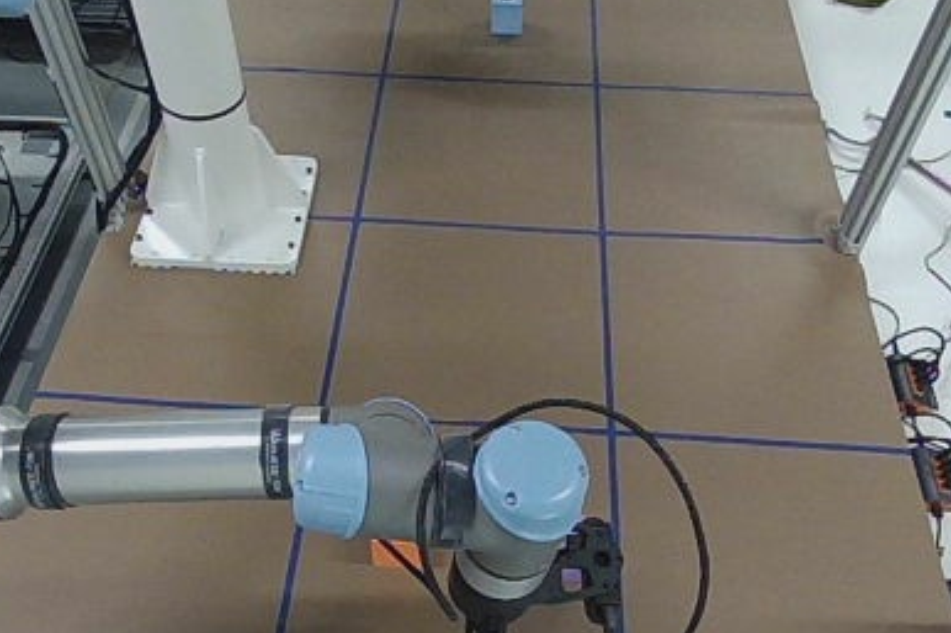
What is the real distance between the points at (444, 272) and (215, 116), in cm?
39.7
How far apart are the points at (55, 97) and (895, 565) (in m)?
1.287
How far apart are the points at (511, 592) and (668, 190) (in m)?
1.047
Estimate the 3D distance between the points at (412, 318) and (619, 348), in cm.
30.6
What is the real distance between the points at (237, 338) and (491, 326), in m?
0.372
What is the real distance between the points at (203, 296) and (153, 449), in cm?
70.8
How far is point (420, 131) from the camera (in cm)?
161.6
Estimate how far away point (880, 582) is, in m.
1.105
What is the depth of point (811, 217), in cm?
148.0
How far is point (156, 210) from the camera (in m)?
1.457
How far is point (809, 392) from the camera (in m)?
1.273
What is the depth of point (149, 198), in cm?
146.0
